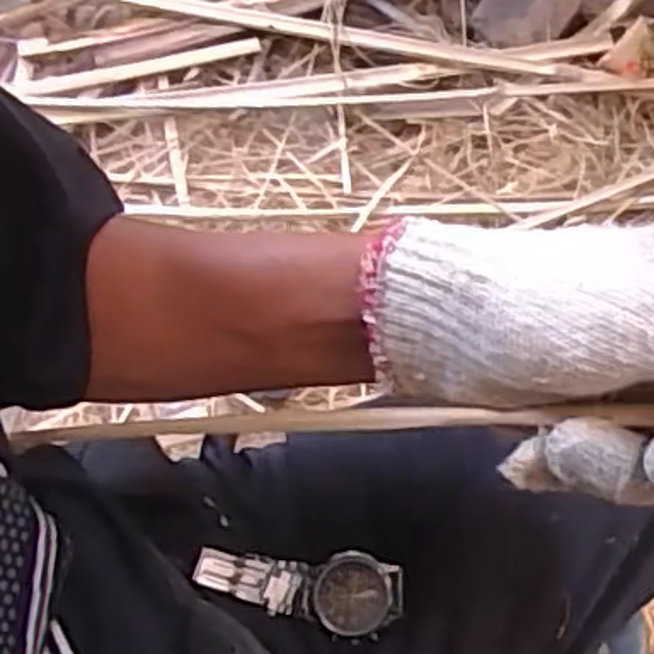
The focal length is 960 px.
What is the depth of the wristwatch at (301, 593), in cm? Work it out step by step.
Edge pixels: (204, 547), (402, 613)
True span ≈ 9.7 cm
Apparent span = √((402 - 204)² + (613 - 547)²) = 209 px
Distance = focal length × true span / apparent span = 960 × 9.7 / 209 = 44.6 cm
